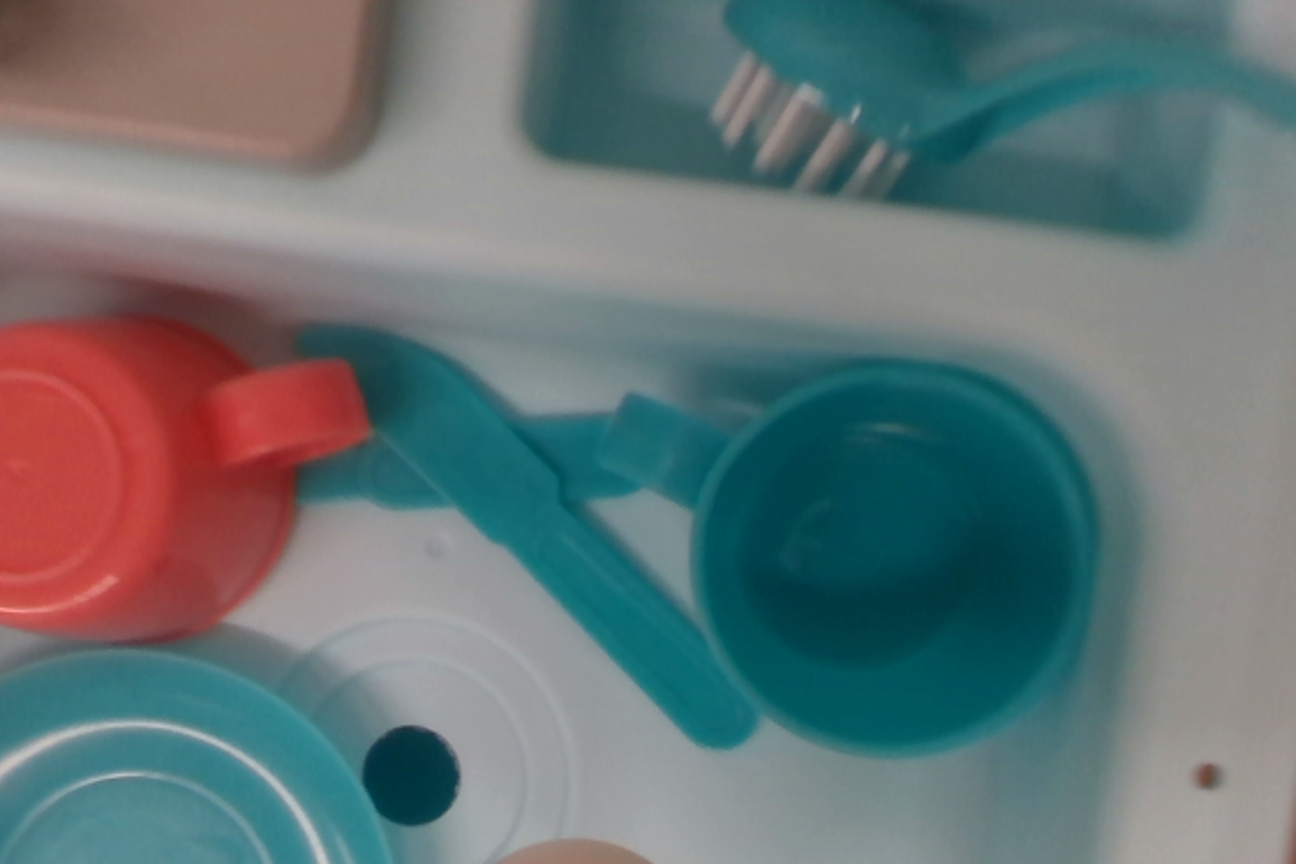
The range from the camera to the red cup at column 86, row 477 is 21 cm.
The teal cup at column 892, row 541 is at a depth of 25 cm.
The teal cup at column 892, row 541 is approximately 6 cm in width.
